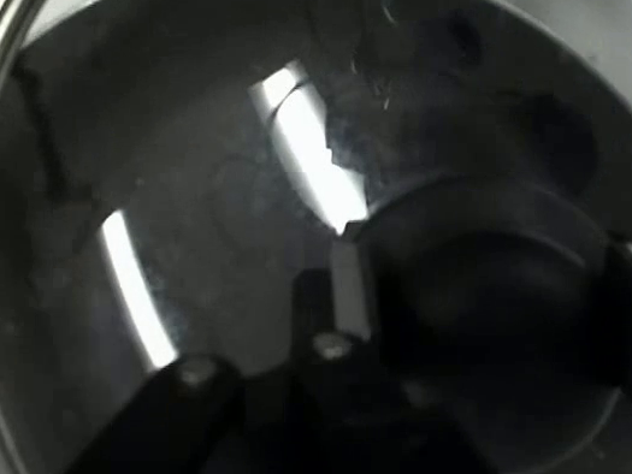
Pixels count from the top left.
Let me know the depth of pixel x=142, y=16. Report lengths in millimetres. It's about 209 millimetres away.
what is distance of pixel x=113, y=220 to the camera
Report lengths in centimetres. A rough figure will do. Approximately 22 centimetres.
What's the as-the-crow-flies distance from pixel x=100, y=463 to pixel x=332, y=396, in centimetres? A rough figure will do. I'd say 3 centimetres.
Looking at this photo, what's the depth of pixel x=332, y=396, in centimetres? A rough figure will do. I'd say 12 centimetres.
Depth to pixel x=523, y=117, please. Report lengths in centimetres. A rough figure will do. Roughly 21 centimetres from the viewpoint.
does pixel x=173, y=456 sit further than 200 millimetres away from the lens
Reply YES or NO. NO
